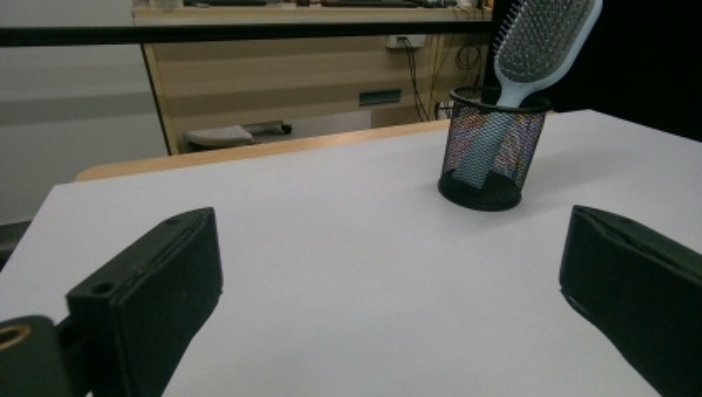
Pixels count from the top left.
Input: Relative to the camera, is the surface at (202, 53) nearer than the surface at (682, 139)?
Output: no
Input: what is the distance from camera to the surface at (10, 197) minus the distance to the surface at (658, 248)
Report lengths in mm. A rough figure will do.
Output: roughly 1105 mm
Input: Estimate, in the real 3D scene, the distance from the surface at (682, 139) to the surface at (10, 197). Report lengths in mm. A rough figure will do.
Output: roughly 1732 mm
Input: What's the distance to the surface at (312, 291) from the camera position in mm? A rough figure will do.
Output: roughly 245 mm
